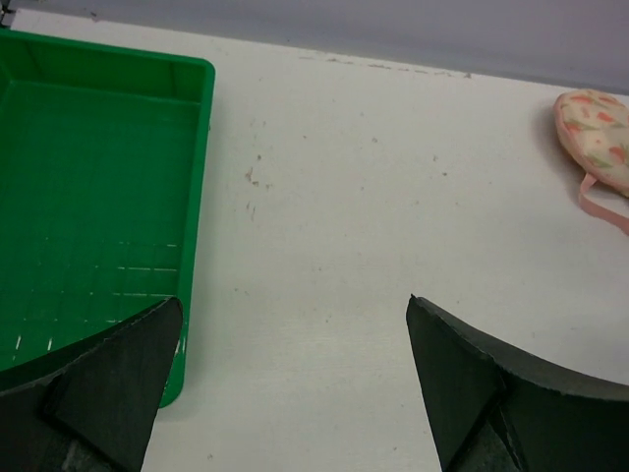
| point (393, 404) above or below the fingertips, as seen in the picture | below |
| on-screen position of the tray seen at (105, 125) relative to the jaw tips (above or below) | above |
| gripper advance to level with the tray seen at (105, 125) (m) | 0.32 |
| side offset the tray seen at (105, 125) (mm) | left: 242 |
